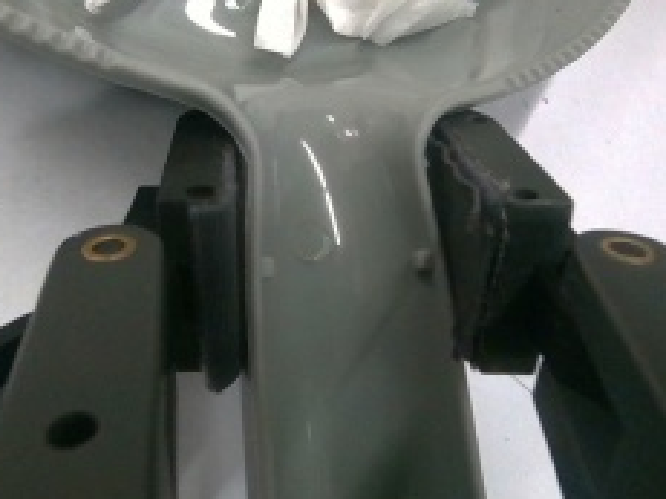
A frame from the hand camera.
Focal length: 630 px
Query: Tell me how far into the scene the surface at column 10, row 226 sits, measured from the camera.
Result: 10.0 centimetres
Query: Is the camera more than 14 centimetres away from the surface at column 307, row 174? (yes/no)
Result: No
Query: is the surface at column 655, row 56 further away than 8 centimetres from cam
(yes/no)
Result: Yes
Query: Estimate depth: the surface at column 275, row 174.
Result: 9.3 centimetres
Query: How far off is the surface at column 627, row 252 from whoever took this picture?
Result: 8.2 centimetres
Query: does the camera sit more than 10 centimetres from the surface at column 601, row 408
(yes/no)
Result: No
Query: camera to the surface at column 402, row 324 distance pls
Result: 8.9 centimetres
